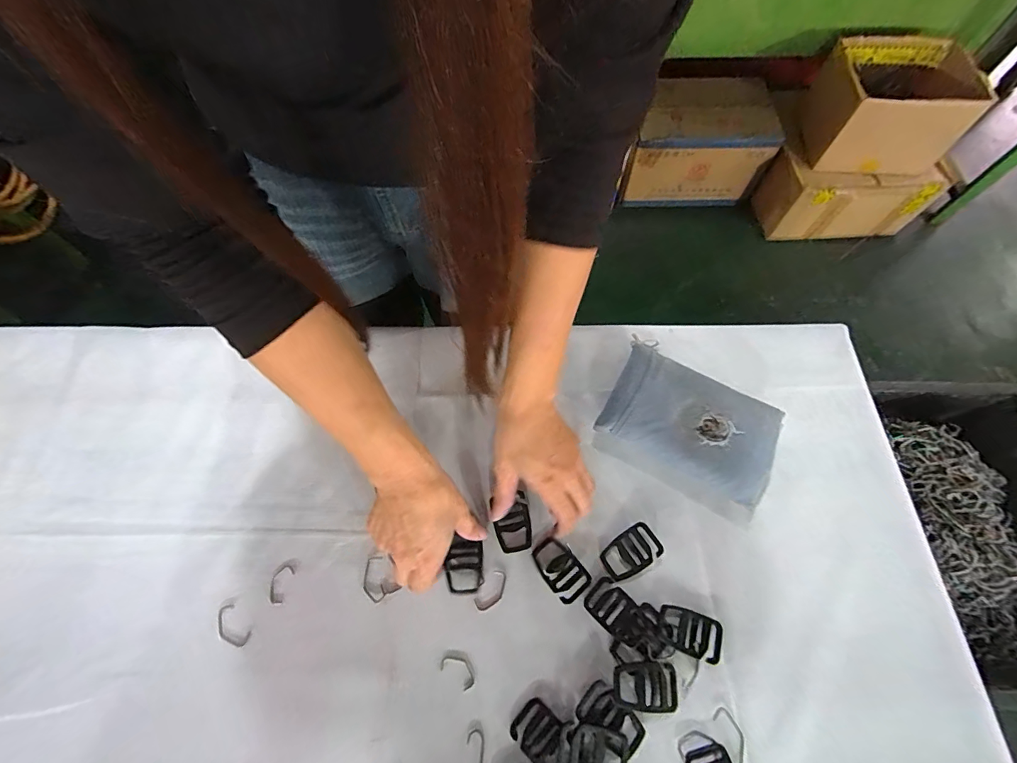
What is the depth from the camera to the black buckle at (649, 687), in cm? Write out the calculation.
Edge pixels: (613, 688), (677, 688)
Actual size parallel to the image plane ≈ 5.4 cm
Size in pixels = 677 - 613 = 64 px
Focal length ≈ 440 px
Depth = focal length · actual size / size in pixels = 440 · 5.4 / 64 = 37.1 cm
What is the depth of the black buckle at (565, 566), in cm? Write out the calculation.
Edge pixels: (539, 542), (580, 595)
Actual size parallel to the image plane ≈ 6.2 cm
Size in pixels = √((580 - 539)² + (595 - 542)²) = 67 px
Depth = focal length · actual size / size in pixels = 440 · 6.2 / 67 = 40.7 cm
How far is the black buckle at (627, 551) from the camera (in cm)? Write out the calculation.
Edge pixels: (605, 571), (655, 535)
Actual size parallel to the image plane ≈ 5.8 cm
Size in pixels = √((655 - 605)² + (571 - 535)²) = 62 px
Depth = focal length · actual size / size in pixels = 440 · 5.8 / 62 = 41.2 cm
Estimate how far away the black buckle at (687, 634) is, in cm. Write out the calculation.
Edge pixels: (658, 616), (722, 641)
Actual size parallel to the image plane ≈ 5.9 cm
Size in pixels = √((722 - 658)² + (641 - 616)²) = 69 px
Depth = focal length · actual size / size in pixels = 440 · 5.9 / 69 = 37.6 cm
